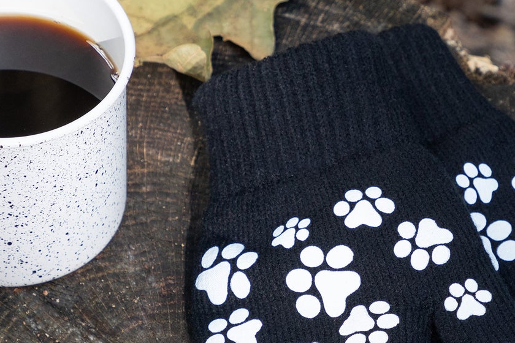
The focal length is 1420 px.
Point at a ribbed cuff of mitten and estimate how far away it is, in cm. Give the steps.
Pixel: (300, 113)
Edges: (209, 143), (392, 81)
Size in the image = √((392 − 209)² + (143 − 81)²) = 193 px
Actual size ≈ 7.2 cm
Distance from the camera = focal length × actual size ÷ size in the image = 1420 × 7.2 ÷ 193 = 53.0 cm
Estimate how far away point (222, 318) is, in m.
0.502
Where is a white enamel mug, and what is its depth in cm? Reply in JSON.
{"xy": [6, 175], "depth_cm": 45.3}
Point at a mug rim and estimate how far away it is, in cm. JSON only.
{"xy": [2, 139], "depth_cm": 44.2}
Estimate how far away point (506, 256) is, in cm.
52.5
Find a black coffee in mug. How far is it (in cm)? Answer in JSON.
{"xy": [5, 76], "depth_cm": 48.7}
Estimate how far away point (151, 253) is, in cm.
52.0
